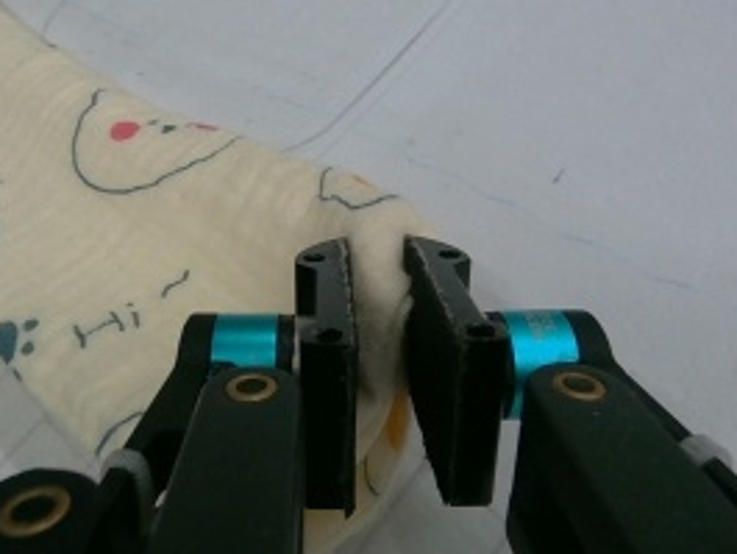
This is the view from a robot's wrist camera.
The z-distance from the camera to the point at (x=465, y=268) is 94 mm.
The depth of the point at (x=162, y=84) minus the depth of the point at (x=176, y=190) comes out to 59 mm.
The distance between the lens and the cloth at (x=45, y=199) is 147 mm.
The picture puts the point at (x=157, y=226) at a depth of 128 mm.
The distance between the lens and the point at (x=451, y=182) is 150 mm.
